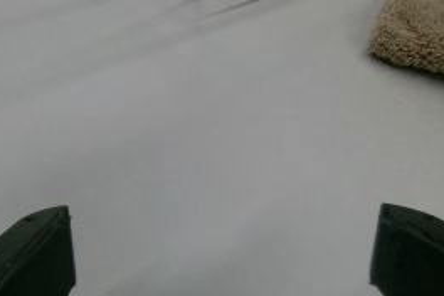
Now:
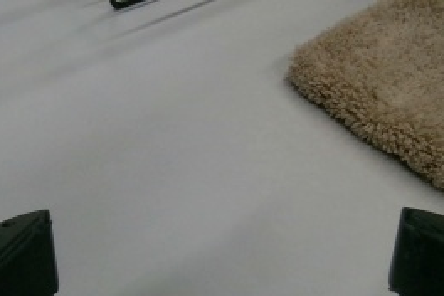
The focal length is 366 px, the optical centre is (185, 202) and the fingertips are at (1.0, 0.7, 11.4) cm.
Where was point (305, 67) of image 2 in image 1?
[394, 38]
